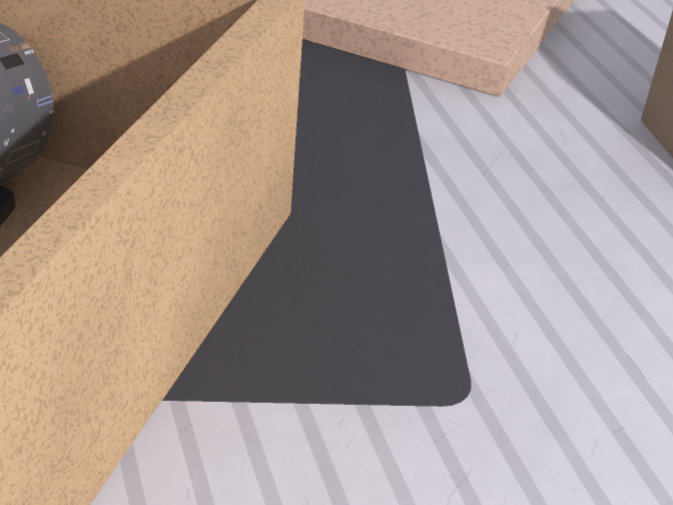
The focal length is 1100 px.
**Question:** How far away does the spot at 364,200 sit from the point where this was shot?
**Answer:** 560 mm.

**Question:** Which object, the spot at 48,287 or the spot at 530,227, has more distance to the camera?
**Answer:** The spot at 530,227.

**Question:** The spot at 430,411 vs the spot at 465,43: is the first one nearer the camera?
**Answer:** Yes.

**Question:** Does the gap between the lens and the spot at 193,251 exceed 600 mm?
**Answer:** No.

